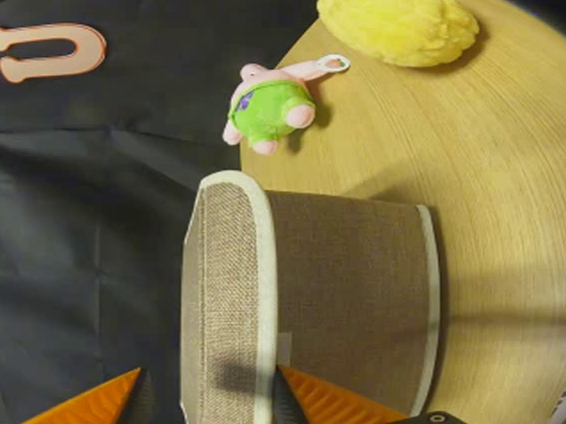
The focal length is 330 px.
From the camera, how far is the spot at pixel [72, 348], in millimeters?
714 mm
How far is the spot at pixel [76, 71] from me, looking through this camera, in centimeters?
65.3 cm
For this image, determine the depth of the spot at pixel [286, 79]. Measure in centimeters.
44.2 cm
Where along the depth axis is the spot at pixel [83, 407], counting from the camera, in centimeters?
8.0 cm
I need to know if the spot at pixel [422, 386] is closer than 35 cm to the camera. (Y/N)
Y
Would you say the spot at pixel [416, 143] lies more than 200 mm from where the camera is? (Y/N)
Y
